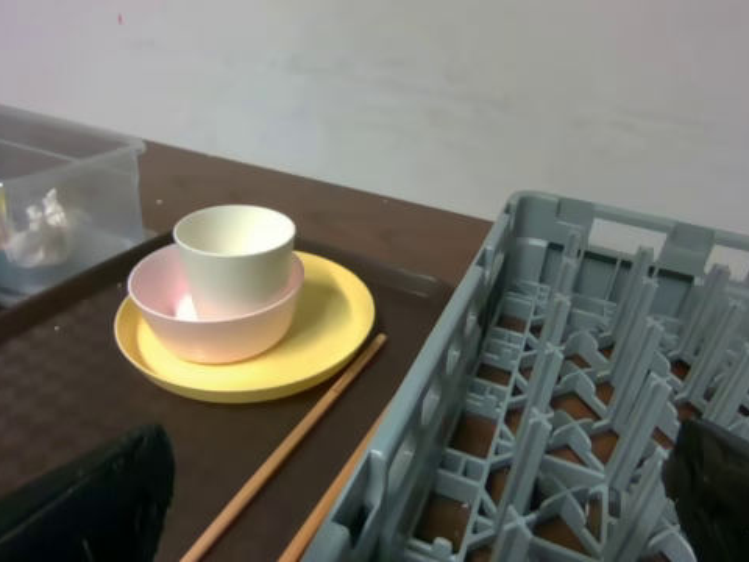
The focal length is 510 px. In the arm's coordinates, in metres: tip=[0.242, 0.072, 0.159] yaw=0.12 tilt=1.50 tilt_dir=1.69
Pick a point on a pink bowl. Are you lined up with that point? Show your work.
Pink bowl: at (206, 319)
Where the gripper would land if it went straight down: below the image
Gap right in the image ~ -0.131 m
Gap up in the image ~ 0.217 m
Image right, in the arm's axes = (cos(yaw), sin(yaw)) = (cos(0.12), sin(0.12)) = (0.993, 0.120)
Image up, in the arm's axes = (-sin(yaw), cos(yaw)) = (-0.120, 0.993)
Move = gap right * image right + gap up * image up = -0.131 * (0.993, 0.120) + 0.217 * (-0.120, 0.993) = (-0.156, 0.200) m
New position = tip + move = (0.242, 0.072) + (-0.156, 0.200) = (0.086, 0.272) m
Distance to move = sqrt((-0.156)**2 + 0.200**2) = 0.254 m
Lined up (within 0.02 m)? 0.254 >= 0.02, so no
